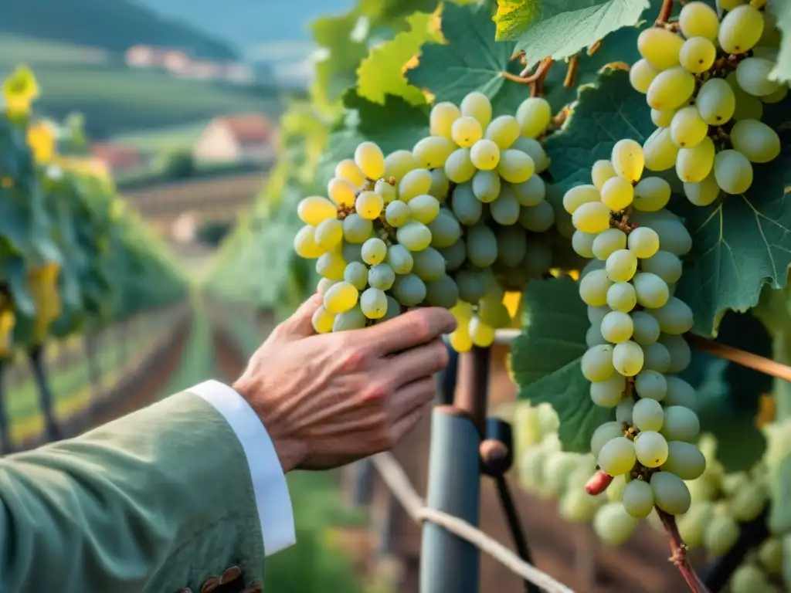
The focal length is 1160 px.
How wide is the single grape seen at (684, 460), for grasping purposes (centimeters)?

1.8 centimeters

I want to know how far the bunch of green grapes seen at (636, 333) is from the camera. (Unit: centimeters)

61.1 centimeters

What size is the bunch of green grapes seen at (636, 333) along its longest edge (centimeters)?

19.3 centimeters

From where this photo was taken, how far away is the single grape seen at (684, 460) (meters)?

0.591 meters

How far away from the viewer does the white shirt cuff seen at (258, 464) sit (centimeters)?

64.2 centimeters

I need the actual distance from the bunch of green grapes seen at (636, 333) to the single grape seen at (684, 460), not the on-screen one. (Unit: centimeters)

7.0 centimeters

